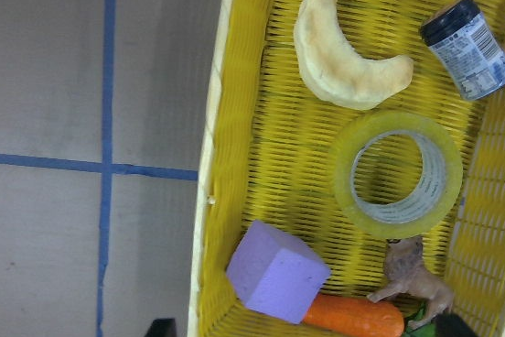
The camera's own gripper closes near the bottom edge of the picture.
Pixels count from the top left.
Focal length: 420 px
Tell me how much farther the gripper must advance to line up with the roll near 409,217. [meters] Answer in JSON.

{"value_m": 0.217}

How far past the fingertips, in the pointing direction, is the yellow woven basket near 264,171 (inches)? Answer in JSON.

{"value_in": 9.9}

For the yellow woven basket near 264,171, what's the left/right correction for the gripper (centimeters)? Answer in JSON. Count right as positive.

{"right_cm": -2.1}

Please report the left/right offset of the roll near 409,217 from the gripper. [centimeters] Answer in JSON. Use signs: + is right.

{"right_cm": 10.8}

